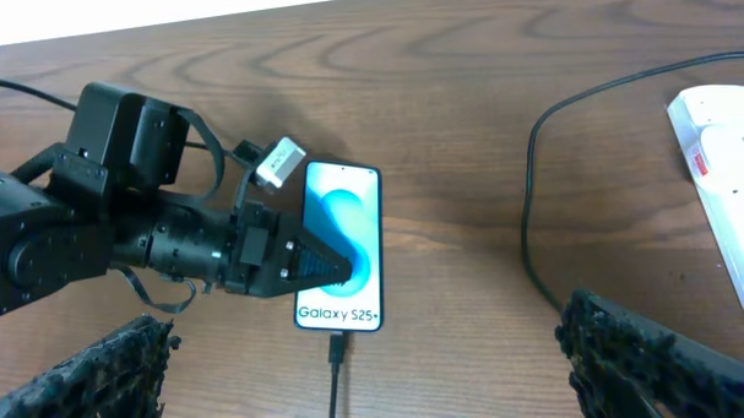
Q1. What translation of the gripper, in its own frame, lands the fingertips on the thin black charger at <336, 352>? Roughly is fine.
A1. left: 1 cm, down: 19 cm, forward: 18 cm

Q2. Follow the gripper's pointing line: does it get within 5 cm of the phone at <351, 216>?
A2. no

Q3. tool tip to the white socket at <709, 123>, distance please
Roughly is fine.
A3. 40 cm

Q4. Robot self-check: advance 40 cm in gripper direction; still short of the phone at <351, 216>?
A4. no

